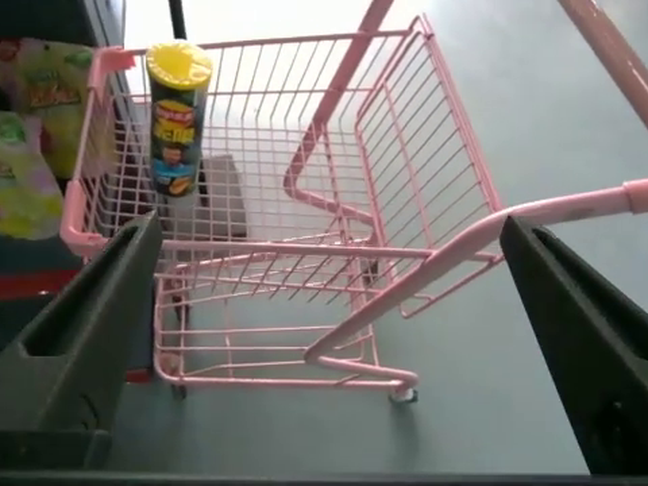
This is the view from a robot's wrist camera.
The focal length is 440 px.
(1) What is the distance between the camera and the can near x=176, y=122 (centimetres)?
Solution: 49.7cm.
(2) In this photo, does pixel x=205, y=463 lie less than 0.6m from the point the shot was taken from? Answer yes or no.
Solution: No.
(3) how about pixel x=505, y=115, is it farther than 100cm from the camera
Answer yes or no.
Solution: Yes.
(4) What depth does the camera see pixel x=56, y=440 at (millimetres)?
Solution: 61mm.
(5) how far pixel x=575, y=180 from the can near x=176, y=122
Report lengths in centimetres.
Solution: 163.9cm.
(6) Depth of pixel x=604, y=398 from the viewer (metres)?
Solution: 0.083m.
